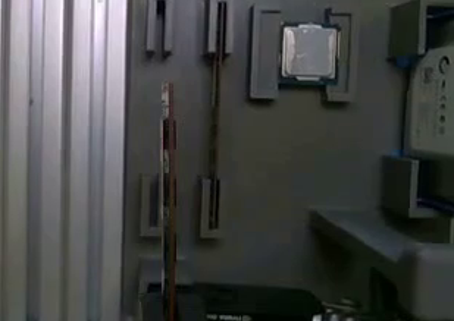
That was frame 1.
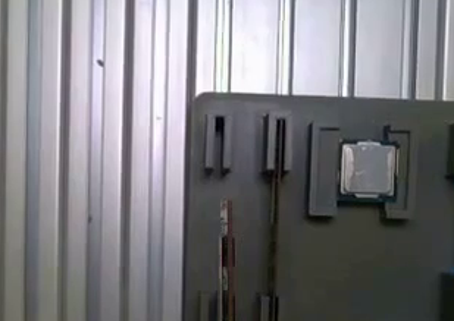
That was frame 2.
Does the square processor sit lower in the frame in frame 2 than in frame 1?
yes

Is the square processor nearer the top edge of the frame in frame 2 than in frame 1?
no

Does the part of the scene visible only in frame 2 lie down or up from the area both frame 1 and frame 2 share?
up

